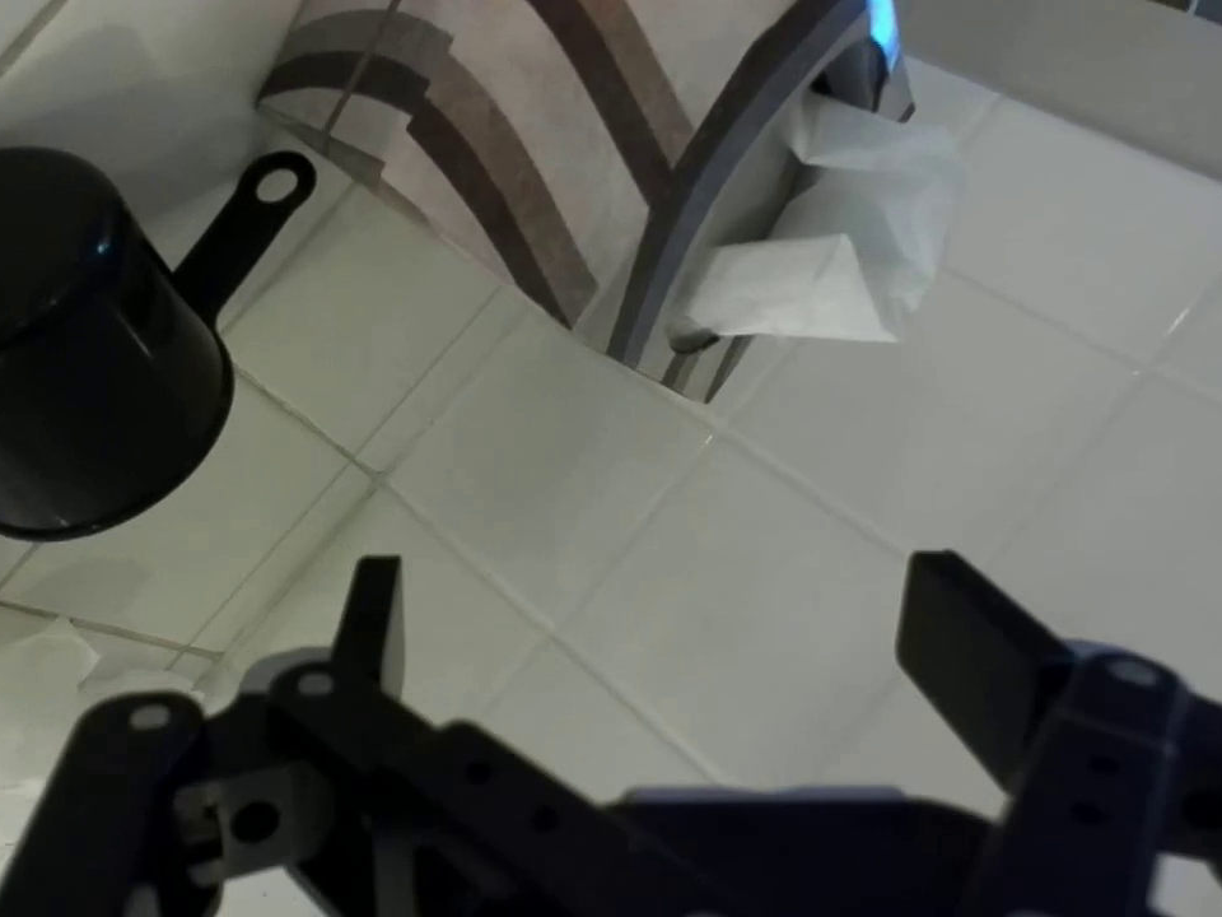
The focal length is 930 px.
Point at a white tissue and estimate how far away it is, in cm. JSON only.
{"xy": [805, 287], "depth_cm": 24.1}
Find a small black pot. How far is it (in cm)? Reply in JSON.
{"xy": [27, 345], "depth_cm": 19.4}
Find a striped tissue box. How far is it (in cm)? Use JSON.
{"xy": [537, 154], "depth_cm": 22.4}
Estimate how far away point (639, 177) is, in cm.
21.3
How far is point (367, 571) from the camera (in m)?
0.144
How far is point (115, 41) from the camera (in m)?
0.239
